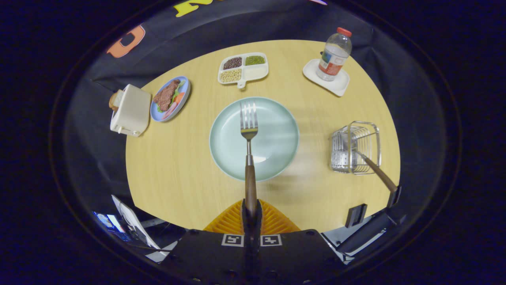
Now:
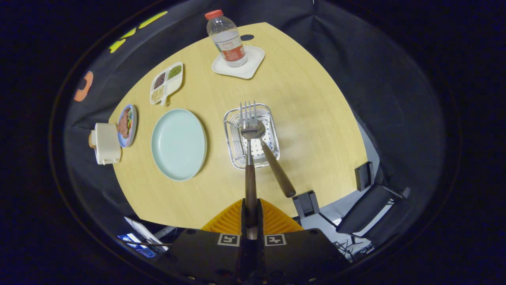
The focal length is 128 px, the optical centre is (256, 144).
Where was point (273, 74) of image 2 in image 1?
[353, 99]
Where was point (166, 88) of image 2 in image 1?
[244, 73]
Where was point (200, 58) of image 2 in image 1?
[284, 57]
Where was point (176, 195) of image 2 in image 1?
[221, 195]
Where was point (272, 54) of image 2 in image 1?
[350, 80]
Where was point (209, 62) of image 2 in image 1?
[297, 65]
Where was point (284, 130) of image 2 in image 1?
[359, 148]
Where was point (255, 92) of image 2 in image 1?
[342, 110]
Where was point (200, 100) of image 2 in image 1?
[290, 98]
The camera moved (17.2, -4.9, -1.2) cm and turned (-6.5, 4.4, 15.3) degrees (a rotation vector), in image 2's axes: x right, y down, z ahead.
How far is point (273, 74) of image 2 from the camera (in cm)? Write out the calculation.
In image 1: (353, 99)
Lens distortion: too large to triangulate
Depth by eye ~ 28.0 cm
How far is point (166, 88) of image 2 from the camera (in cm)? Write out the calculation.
In image 1: (244, 73)
Lens distortion: too large to triangulate
Depth by eye ~ 30.2 cm
